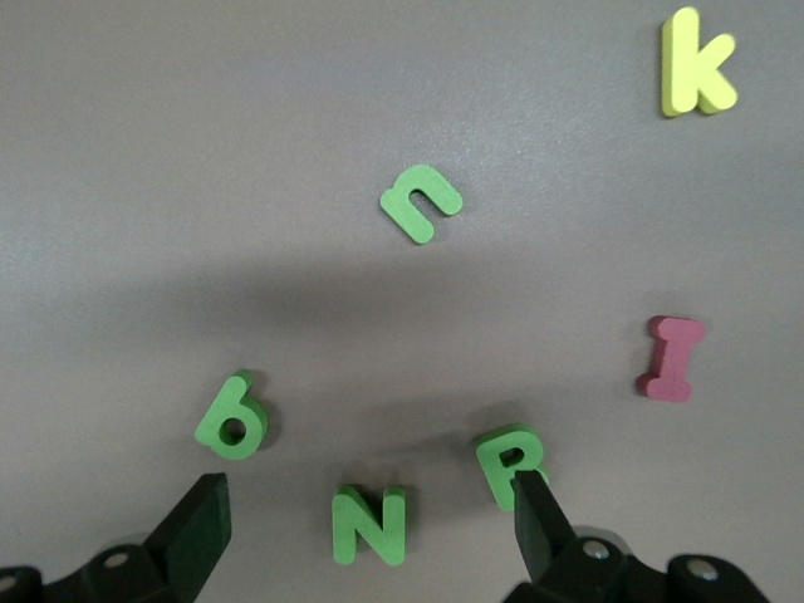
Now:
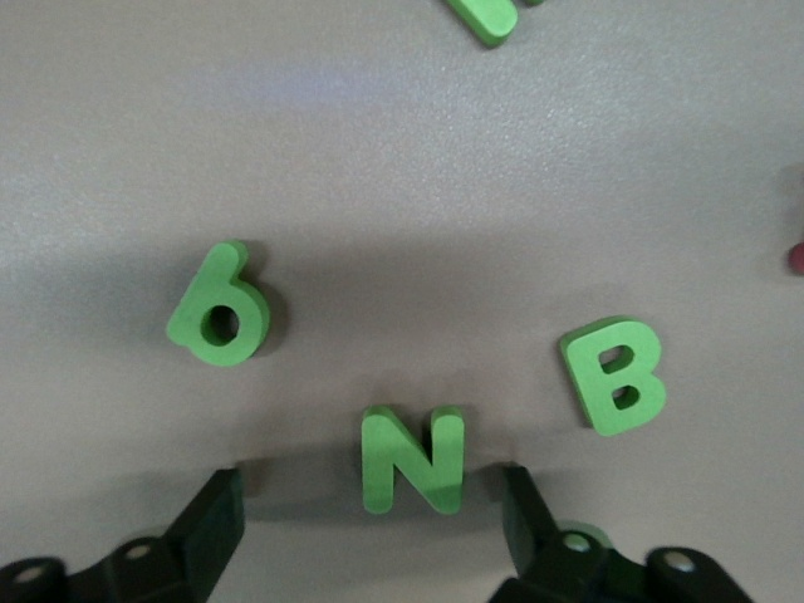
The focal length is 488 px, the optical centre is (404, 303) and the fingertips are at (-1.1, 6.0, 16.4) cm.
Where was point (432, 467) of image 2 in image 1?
[382, 531]
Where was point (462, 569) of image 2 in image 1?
out of view
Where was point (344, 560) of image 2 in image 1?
[321, 596]
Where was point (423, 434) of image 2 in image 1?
[377, 506]
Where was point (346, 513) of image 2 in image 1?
[320, 564]
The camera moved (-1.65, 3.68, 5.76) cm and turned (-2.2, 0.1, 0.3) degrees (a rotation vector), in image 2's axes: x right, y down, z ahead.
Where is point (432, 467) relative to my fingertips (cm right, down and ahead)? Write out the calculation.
Same point in image 1: (382, 531)
Lens distortion: small
Without the rotation = (382, 531) rotated by (2.2, -0.1, -0.3) degrees = (383, 509)
Parallax in x = 383 - 432 = -49 px
Pixels from centre = 383 - 404 = -21 px
Depth = (focal length * move right - pixels from centre * move ahead) / parallax = (488 * (-1.65) - (-21) * 5.76) / (-49) = (-805.2 - (-120.96)) / (-49) = -684.24 / (-49) = 14.0 cm
Right of the camera = (x - centre x) * depth / focal length = (432 - 404) * 14.0 / 488 = 0.8 cm
Down from the camera = (y - centre y) * depth / focal length = (467 - 303) * 14.0 / 488 = 4.7 cm
From the fingertips = (right, down, depth) - fingertips = (0.8, 4.7, 14.0) - (-1.1, 6.0, 16.4) = (1.9, -1.3, -2.4) cm
Would closing now pinch that exact spot? maybe
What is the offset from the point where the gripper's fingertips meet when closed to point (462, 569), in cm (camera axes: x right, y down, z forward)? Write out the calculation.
Same point in image 1: out of view, so can't triangulate
Estimated depth: about 15.4 cm
Right of the camera = (x - centre x) * depth / focal length = (462 - 404) * 15.4 / 488 = 1.8 cm
Down from the camera = (y - centre y) * depth / focal length = (569 - 303) * 15.4 / 488 = 8.4 cm
From the fingertips = (right, down, depth) - fingertips = (1.8, 8.4, 15.4) - (-1.1, 6.0, 16.4) = (2.9, 2.4, -1.0) cm
Would closing now pinch that exact spot? no
